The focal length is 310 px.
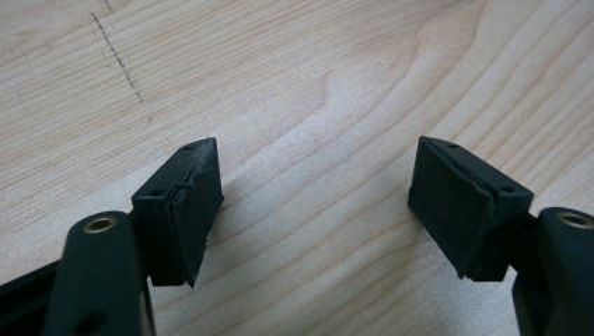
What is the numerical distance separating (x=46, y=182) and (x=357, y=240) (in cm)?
11.3

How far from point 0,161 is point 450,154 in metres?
0.155

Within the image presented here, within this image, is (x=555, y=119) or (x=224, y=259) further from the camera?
(x=555, y=119)

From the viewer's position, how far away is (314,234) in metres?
0.103

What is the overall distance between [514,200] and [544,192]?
62mm

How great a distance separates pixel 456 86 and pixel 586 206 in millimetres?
64

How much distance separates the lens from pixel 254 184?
0.111 meters

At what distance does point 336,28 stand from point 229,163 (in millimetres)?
83

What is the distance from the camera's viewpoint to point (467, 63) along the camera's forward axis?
0.135 metres

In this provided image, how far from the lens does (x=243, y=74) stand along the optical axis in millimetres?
131

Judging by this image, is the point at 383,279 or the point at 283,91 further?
the point at 283,91

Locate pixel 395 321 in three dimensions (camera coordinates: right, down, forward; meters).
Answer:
(0.030, 0.047, 0.092)

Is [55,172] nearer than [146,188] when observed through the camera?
No

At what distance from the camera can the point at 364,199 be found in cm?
10.8

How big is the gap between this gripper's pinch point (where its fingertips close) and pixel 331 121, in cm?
2.2

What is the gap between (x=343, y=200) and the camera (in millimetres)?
108

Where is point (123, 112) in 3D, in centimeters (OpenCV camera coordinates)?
(-7.0, -2.3, 12.2)

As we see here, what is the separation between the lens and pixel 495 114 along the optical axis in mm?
124

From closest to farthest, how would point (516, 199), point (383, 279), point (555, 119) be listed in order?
point (516, 199) < point (383, 279) < point (555, 119)

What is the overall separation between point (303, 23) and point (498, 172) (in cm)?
11.0

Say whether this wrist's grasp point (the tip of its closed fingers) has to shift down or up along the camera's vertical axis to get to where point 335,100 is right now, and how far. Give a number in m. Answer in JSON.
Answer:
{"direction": "up", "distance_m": 0.024}

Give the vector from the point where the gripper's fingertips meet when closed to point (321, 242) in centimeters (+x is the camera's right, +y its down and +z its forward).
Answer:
(0.3, 3.0, -0.6)

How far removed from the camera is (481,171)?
74mm

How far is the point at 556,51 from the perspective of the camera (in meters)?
0.139

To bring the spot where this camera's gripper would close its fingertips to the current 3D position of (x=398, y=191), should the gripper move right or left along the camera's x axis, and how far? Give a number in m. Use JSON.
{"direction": "right", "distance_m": 0.032}

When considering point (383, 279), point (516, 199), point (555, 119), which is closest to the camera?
point (516, 199)

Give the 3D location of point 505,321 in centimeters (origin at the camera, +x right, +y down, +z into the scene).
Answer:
(6.3, 4.7, 9.2)
